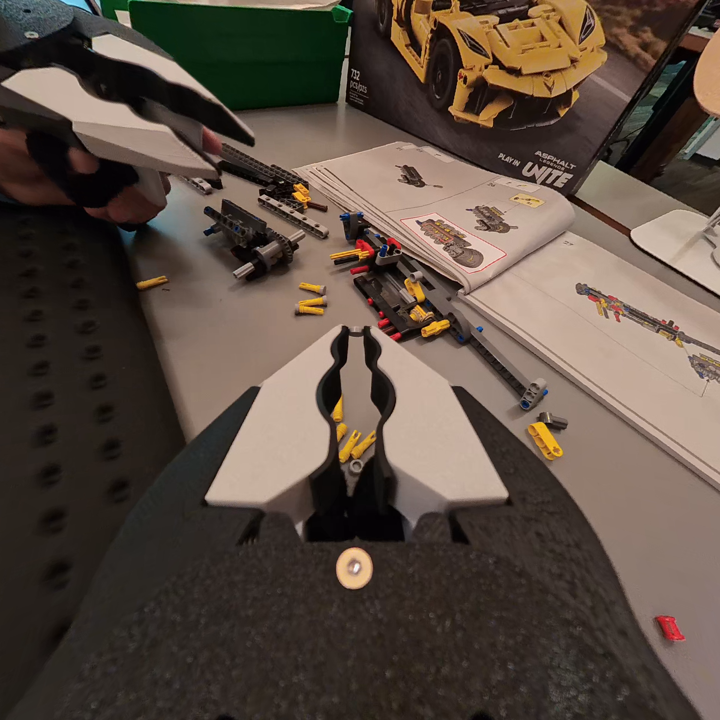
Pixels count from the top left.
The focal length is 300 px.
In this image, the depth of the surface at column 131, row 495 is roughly 135 mm.
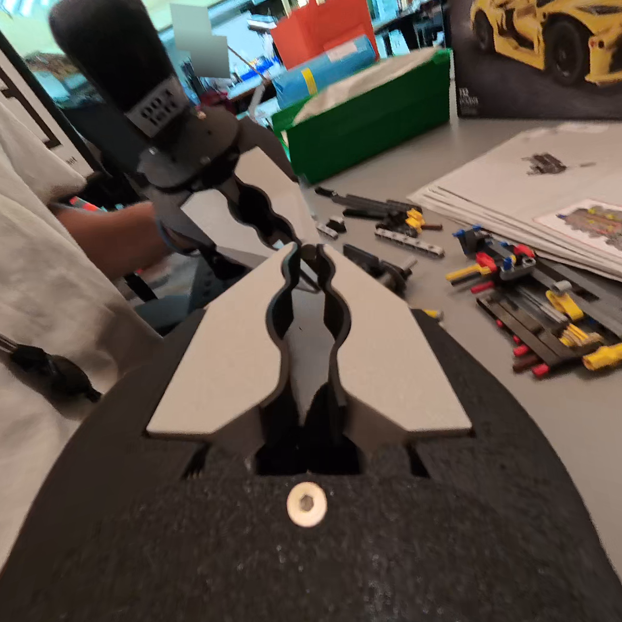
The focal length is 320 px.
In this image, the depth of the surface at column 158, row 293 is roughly 1080 mm.
